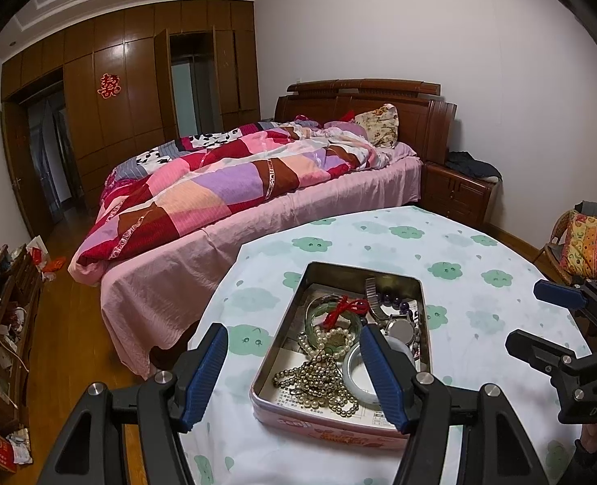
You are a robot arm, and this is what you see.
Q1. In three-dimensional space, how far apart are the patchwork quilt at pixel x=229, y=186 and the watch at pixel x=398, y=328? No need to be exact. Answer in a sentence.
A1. The segment joining the patchwork quilt at pixel x=229, y=186 and the watch at pixel x=398, y=328 has a length of 79 cm.

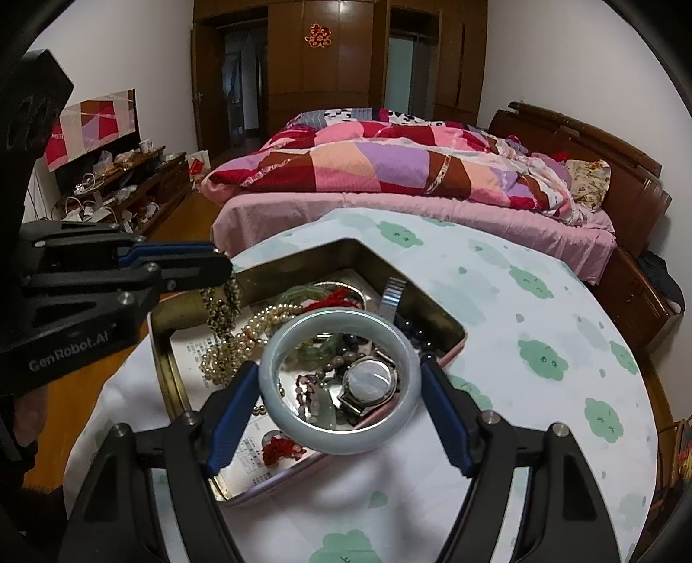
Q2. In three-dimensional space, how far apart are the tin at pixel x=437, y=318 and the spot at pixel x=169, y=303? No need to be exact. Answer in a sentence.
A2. The segment joining the tin at pixel x=437, y=318 and the spot at pixel x=169, y=303 has a length of 21 cm.

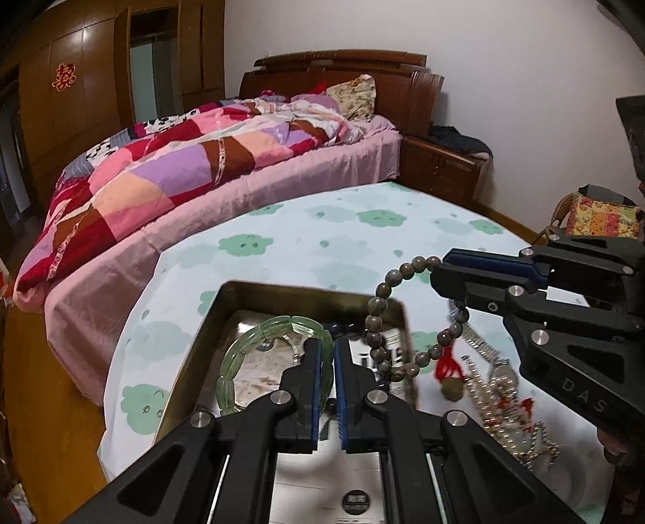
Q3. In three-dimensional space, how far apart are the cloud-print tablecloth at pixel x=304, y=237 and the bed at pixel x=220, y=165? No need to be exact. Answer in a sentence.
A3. The segment joining the cloud-print tablecloth at pixel x=304, y=237 and the bed at pixel x=220, y=165 has a length of 63 cm.

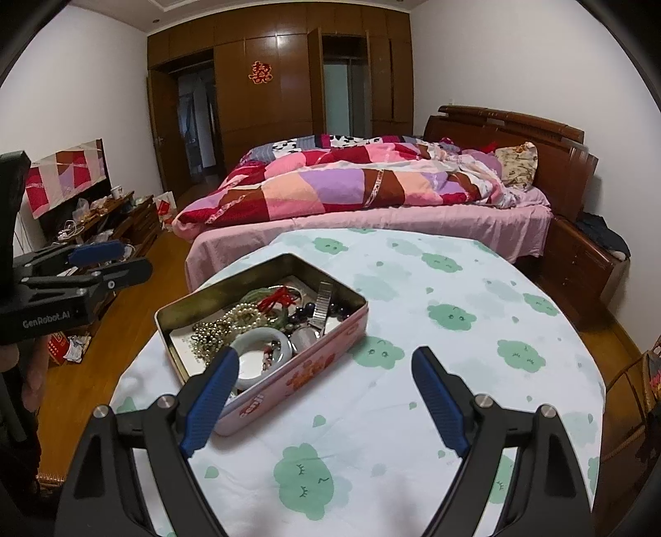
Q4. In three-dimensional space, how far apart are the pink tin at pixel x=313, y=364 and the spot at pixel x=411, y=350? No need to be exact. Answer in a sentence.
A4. The segment joining the pink tin at pixel x=313, y=364 and the spot at pixel x=411, y=350 has a length of 11 cm.

